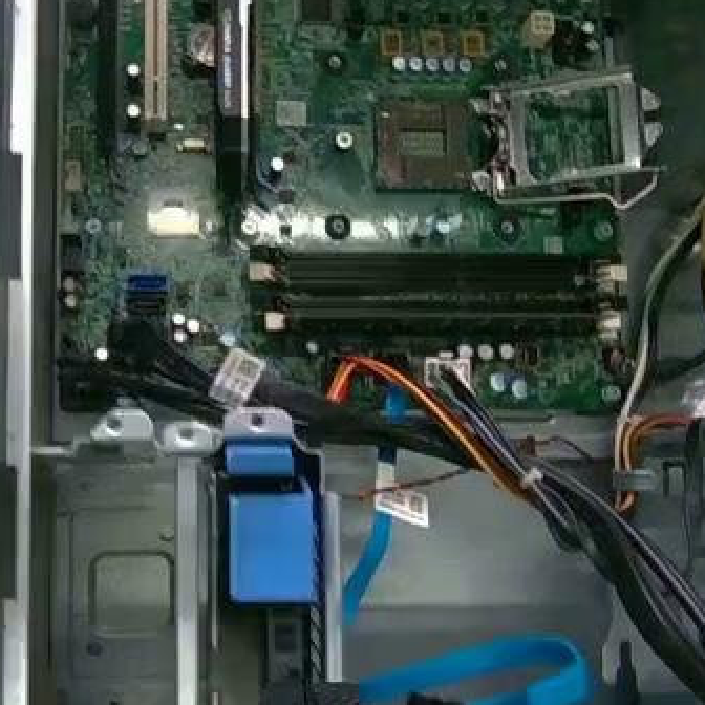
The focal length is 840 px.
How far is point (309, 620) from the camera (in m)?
0.214
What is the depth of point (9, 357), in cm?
20.0
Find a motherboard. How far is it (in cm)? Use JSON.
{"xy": [292, 55], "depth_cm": 36.9}
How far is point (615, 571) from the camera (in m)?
0.270
